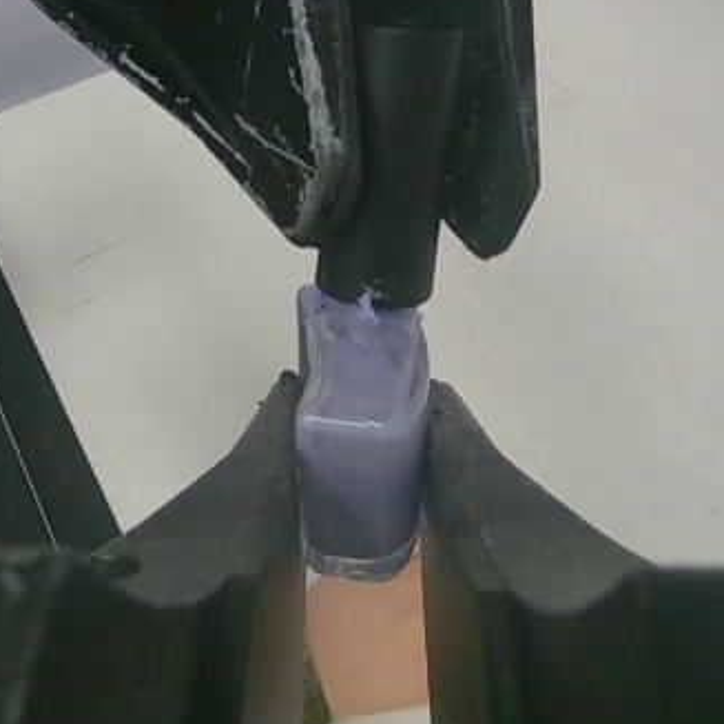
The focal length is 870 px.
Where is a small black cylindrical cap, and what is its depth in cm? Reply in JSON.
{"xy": [381, 255], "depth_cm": 11.7}
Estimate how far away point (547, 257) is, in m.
0.630
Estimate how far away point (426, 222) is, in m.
0.117
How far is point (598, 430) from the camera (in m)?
0.538
